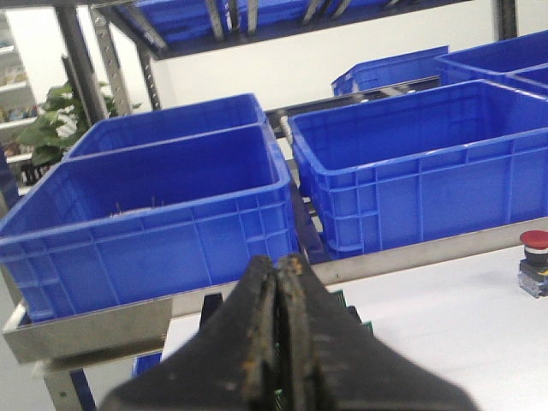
The estimated depth of pixel (292, 248) from the camera is 25.8 inches.
The camera sees pixel (449, 136) at a depth of 36.2 inches.
Pixel (140, 396) lies at a distance from pixel (47, 266) of about 24.2 inches.
From the viewpoint of this photo, pixel (47, 266) is 23.1 inches away.
The real-world distance between pixel (465, 195) and pixel (385, 360) is approximately 24.7 inches.
As far as I can tell, pixel (140, 396) is 2.2 inches from the camera.
The difference in camera distance, pixel (122, 161) minus pixel (465, 195), is 8.7 inches.
